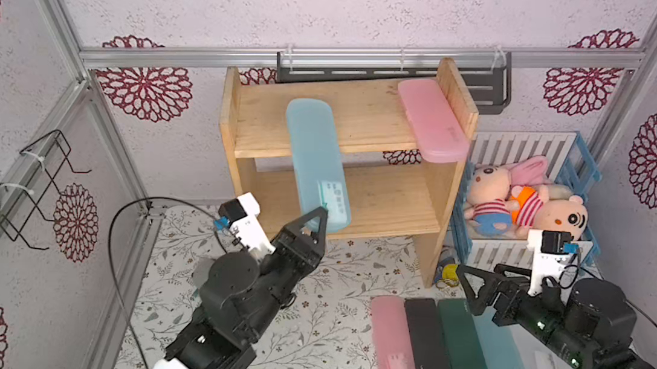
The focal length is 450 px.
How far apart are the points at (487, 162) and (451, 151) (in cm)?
51.9
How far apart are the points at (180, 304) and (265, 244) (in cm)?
53.8
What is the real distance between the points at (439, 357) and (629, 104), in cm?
71.9
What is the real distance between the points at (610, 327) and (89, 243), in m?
1.02
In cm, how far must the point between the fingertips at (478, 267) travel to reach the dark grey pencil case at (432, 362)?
30.7
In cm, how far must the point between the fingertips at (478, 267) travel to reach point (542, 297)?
11.8
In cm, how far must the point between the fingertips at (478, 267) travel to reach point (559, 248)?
13.9
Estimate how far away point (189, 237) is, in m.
1.17
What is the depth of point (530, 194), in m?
1.06
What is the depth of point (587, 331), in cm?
52.6
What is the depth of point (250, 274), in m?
0.50
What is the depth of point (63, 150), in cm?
86.7
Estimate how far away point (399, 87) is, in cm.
81.3
